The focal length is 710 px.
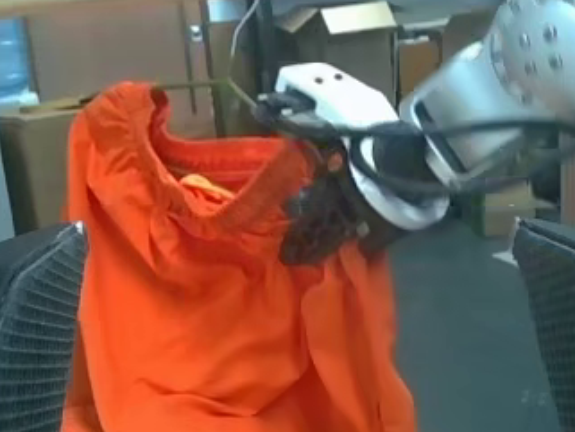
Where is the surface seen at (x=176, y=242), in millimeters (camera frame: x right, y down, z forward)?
(-76, 18, 484)

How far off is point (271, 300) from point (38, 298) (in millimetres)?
394

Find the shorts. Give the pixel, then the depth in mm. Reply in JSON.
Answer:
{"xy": [215, 339], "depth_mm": 482}

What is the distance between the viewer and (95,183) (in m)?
0.484

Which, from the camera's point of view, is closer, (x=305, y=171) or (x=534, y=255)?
(x=534, y=255)

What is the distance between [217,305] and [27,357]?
410 millimetres

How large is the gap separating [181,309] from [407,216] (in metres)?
0.187

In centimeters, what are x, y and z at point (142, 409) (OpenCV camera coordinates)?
(-9.4, 12.5, 46.0)

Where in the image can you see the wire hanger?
[246, 15]

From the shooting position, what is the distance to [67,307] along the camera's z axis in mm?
94

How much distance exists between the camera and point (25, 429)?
0.252 ft

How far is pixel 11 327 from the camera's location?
0.073 metres

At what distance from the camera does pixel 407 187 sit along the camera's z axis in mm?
359

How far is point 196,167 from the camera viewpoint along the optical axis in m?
0.501

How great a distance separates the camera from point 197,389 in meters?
0.472

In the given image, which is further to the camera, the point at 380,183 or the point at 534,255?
the point at 380,183

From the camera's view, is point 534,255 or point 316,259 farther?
point 316,259

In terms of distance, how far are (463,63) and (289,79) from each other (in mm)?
98

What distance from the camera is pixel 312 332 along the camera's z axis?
43.7cm
